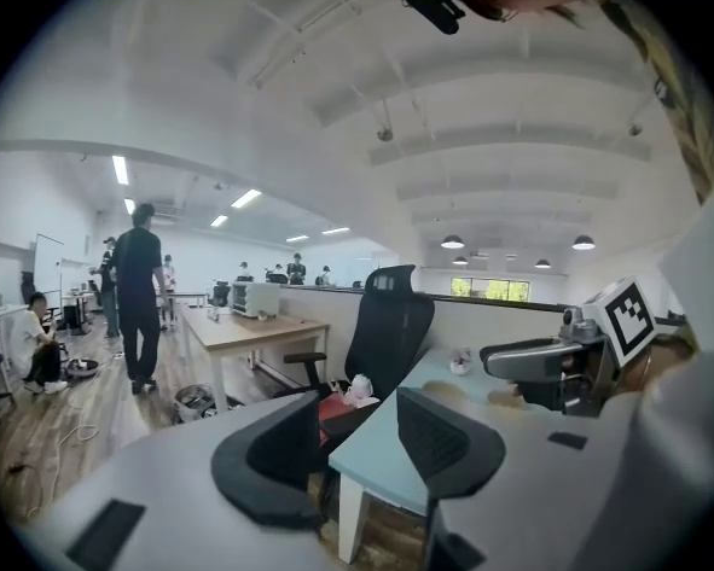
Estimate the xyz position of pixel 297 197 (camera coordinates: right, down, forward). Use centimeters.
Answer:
(-83.8, -126.4, 241.4)

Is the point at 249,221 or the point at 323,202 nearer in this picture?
the point at 323,202

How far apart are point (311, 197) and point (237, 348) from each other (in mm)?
2493

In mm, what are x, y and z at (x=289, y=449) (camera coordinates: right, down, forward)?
(-30, 72, 60)

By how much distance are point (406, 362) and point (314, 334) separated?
0.71 metres

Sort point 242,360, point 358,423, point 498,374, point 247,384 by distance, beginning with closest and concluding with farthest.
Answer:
point 498,374, point 358,423, point 247,384, point 242,360

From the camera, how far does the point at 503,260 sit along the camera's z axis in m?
4.87

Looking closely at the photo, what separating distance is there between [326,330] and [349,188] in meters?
2.99

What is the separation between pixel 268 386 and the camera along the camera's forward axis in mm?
1560

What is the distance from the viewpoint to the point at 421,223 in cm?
521.5

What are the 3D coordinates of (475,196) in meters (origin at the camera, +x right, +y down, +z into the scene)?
(2.799, -2.172, 3.689)

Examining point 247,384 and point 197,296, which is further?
point 197,296

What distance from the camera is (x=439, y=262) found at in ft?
20.03

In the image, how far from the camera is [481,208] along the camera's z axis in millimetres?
3962

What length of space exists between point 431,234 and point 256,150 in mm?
5374

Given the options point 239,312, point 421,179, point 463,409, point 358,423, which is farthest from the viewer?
point 421,179

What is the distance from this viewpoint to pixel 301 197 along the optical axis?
2.48 meters

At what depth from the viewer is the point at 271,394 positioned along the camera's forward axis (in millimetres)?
1442

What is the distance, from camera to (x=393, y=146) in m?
3.05

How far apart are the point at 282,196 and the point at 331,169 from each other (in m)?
1.17

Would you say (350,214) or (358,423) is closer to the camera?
(358,423)

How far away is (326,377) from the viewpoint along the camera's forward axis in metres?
1.29

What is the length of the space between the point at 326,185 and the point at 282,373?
9.328 ft
